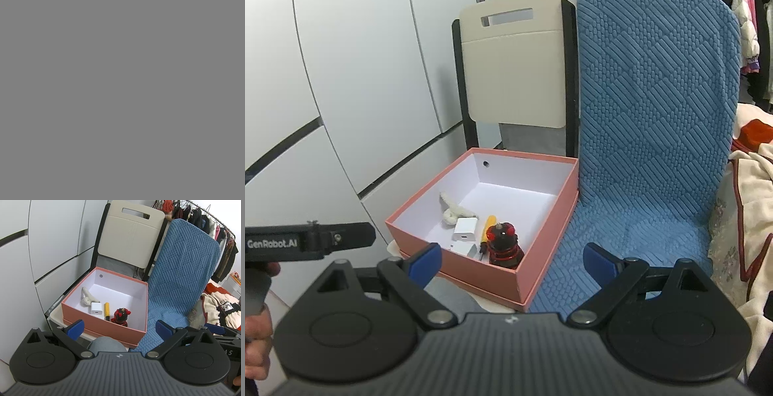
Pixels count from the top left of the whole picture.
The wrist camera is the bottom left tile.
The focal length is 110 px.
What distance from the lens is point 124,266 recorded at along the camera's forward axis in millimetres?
2149

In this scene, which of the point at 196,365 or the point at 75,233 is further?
the point at 75,233

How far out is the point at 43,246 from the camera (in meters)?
0.365

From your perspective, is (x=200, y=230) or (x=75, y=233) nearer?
(x=200, y=230)

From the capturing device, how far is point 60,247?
1.569ft

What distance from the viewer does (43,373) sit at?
3.8 cm

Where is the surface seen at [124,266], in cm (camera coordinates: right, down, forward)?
(7.2, -59.9, 216.2)

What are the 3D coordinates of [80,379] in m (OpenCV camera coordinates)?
(-0.019, 0.039, 0.041)

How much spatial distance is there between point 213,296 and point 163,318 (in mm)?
383

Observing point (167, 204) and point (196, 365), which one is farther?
point (167, 204)

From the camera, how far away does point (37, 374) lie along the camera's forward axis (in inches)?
1.42

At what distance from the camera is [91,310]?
19.49 inches

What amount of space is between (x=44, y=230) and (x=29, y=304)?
1.078 feet

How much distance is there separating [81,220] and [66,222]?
13.9cm

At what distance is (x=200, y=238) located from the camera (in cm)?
43.5

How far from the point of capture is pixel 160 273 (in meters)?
0.591

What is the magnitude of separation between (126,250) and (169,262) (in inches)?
9.48
